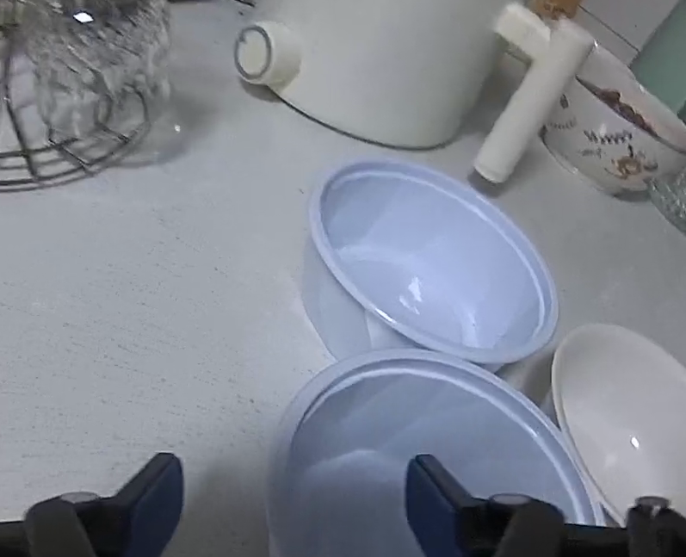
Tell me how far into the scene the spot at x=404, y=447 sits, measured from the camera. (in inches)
9.2

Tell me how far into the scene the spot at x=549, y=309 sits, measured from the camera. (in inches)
10.6

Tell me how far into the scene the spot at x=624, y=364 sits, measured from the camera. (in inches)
11.1

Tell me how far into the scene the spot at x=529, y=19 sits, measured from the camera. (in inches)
13.3

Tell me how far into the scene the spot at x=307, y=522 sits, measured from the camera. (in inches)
8.1

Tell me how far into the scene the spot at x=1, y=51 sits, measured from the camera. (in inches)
12.8

